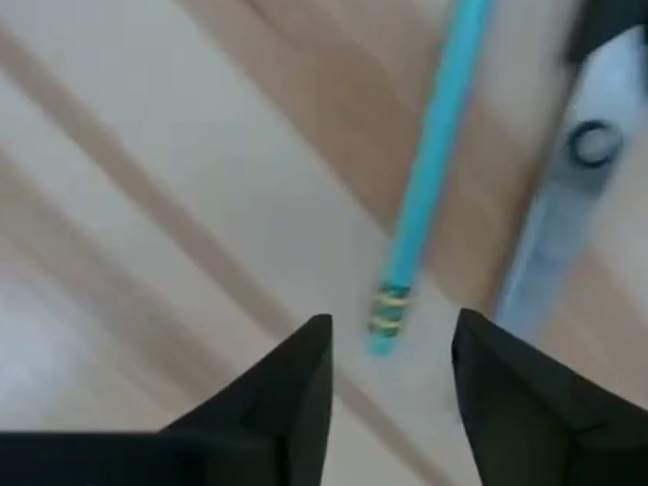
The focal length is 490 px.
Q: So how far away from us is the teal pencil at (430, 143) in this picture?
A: About 11 cm.
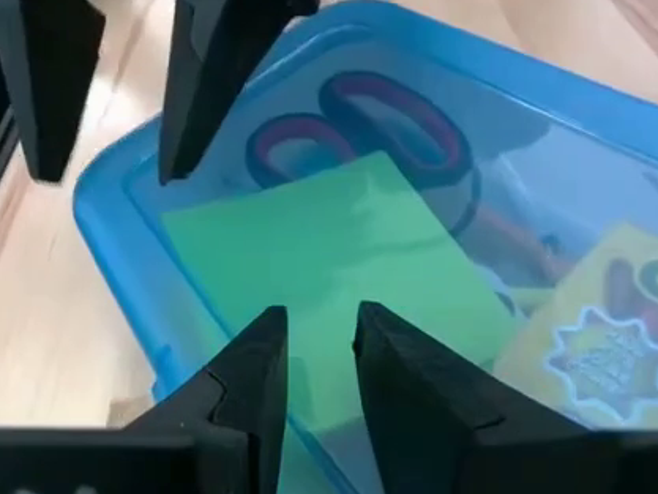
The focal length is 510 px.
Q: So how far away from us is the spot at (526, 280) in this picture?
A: About 15 cm.
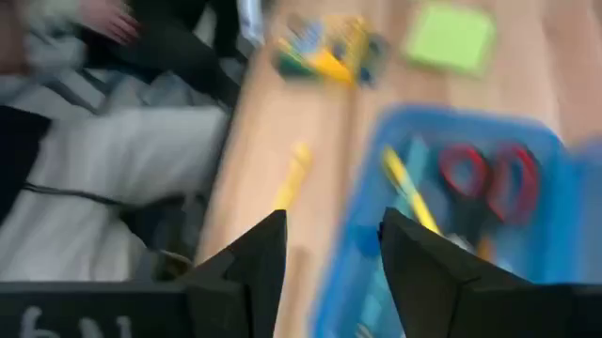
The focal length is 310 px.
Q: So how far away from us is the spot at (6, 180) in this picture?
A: About 55 cm.
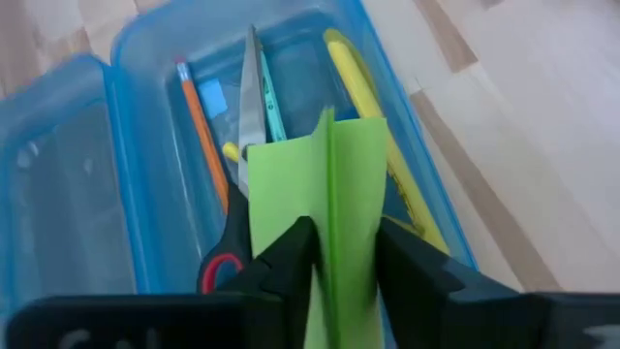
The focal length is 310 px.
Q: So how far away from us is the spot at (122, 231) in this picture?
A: About 20 cm.
